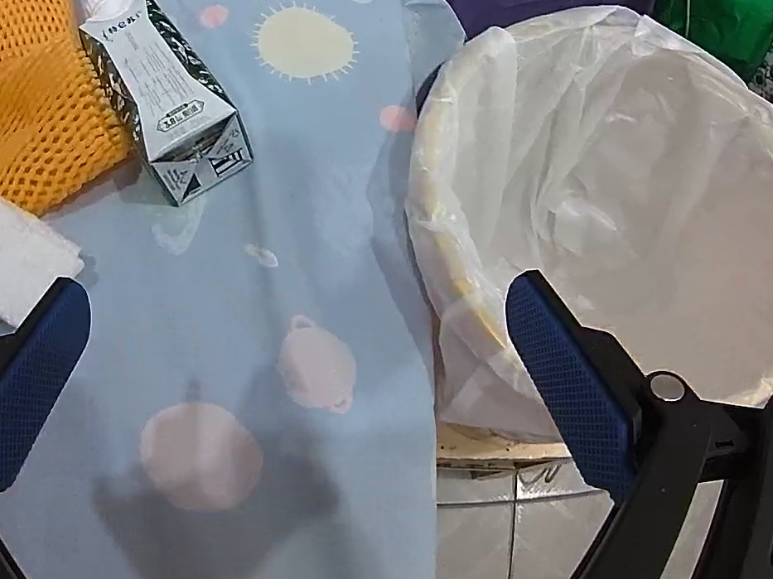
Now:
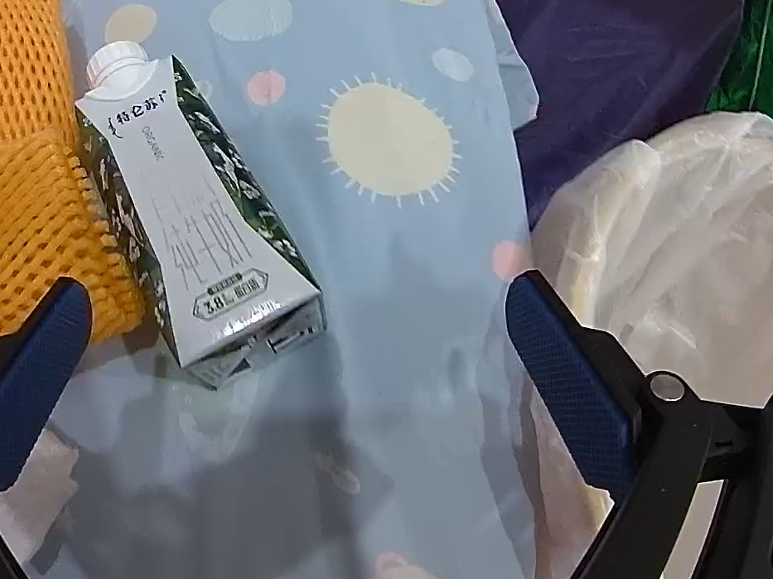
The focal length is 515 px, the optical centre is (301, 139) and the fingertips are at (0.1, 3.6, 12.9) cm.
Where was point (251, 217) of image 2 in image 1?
[194, 74]
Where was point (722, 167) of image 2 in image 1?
[584, 48]
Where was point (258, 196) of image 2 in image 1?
[199, 63]
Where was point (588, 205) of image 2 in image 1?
[445, 68]
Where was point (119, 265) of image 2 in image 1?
[111, 116]
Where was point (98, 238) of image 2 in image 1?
[97, 100]
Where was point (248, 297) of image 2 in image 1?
[191, 116]
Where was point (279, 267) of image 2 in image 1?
[211, 99]
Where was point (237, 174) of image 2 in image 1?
[186, 52]
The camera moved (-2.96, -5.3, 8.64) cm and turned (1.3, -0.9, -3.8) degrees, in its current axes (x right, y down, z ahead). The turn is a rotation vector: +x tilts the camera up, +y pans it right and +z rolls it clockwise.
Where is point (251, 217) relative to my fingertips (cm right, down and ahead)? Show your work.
Same point in image 1: (194, 74)
Lens distortion: small
Without the rotation = (194, 74) rotated by (-1.3, 0.9, 3.8) degrees = (207, 79)
Parallax in y = 79 − 217 = -138 px
Pixels from centre = 79 − 139 = -60 px
Depth = (focal length × move down − pixels from centre × move ahead) / parallax = (515 × (-5.3) − (-60) × 8.64) / (-138) = (-2729.5 − (-518.4)) / (-138) = -2211.1 / (-138) = 16.0 cm
Right of the camera = (x − centre x) × depth / focal length = (251 − 301) × 16.0 / 515 = -1.6 cm
Down from the camera = (y − centre y) × depth / focal length = (217 − 139) × 16.0 / 515 = 2.4 cm
From the fingertips = (right, down, depth) − fingertips = (-1.6, 2.4, 16.0) − (0.1, 3.6, 12.9) = (-1.7, -1.2, 3.1) cm
Between the fingers? no
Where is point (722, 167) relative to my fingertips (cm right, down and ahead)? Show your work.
Same point in image 1: (584, 48)
Lens distortion: too large to triangulate
Estimated depth ≈ 19.6 cm
Right of the camera ≈ 21.5 cm
Down from the camera ≈ 1.4 cm
From the fingertips = (right, down, depth) − fingertips = (21.5, 1.4, 19.6) − (0.1, 3.6, 12.9) = (21.4, -2.2, 6.7) cm
Between the fingers? no
